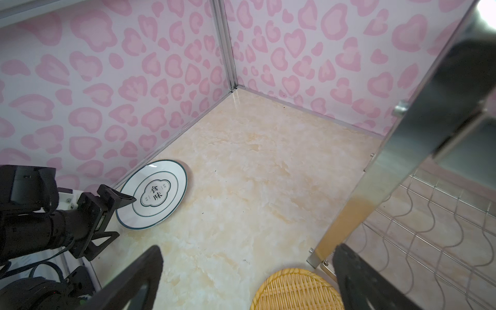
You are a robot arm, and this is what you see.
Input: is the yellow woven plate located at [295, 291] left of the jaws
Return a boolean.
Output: false
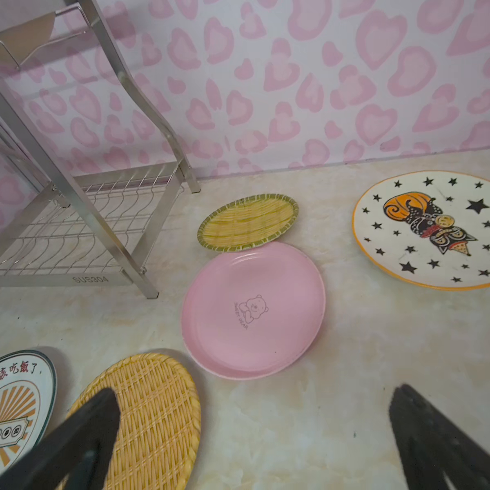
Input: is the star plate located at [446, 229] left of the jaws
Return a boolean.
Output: false
